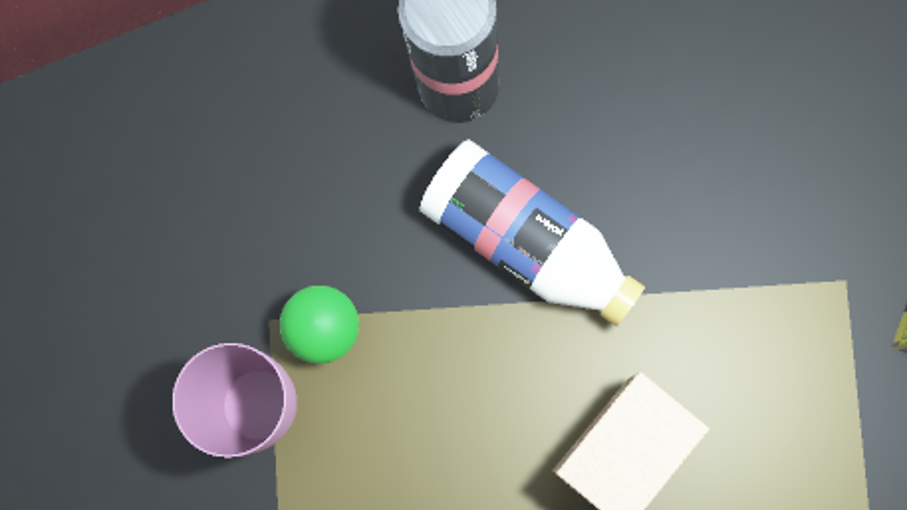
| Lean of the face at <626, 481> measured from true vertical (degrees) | 90 |
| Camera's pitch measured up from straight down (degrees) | 10 |
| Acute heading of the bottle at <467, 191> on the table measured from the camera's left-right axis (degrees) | 36 |
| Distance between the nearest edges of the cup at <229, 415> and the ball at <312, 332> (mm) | 11 |
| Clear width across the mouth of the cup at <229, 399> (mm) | 62 |
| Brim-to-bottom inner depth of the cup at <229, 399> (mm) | 75 |
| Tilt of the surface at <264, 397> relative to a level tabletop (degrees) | 0 |
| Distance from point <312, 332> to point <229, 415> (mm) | 88 |
